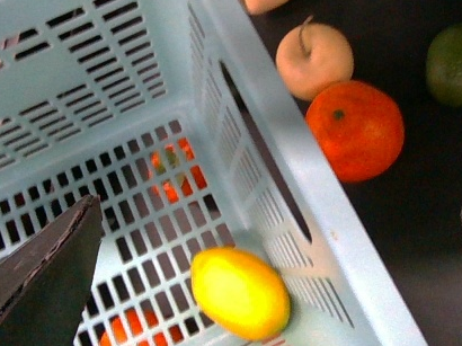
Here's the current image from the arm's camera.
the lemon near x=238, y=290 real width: 57 mm.
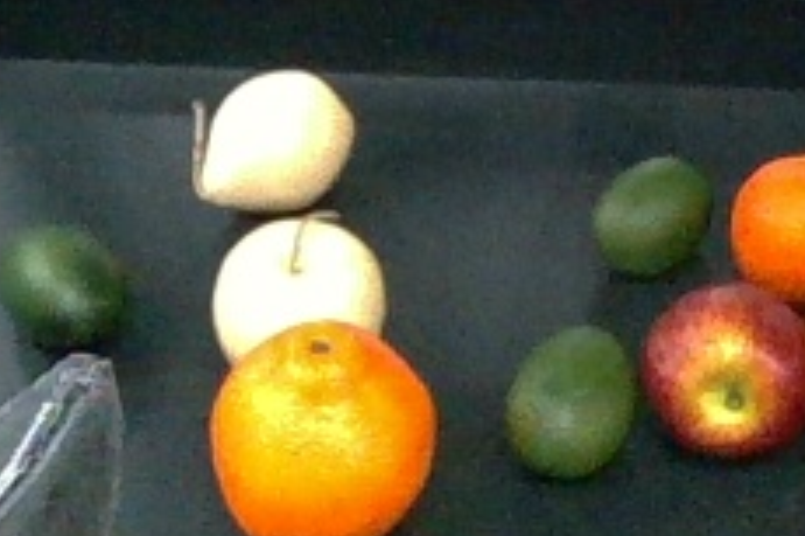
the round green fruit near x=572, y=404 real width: 59 mm.
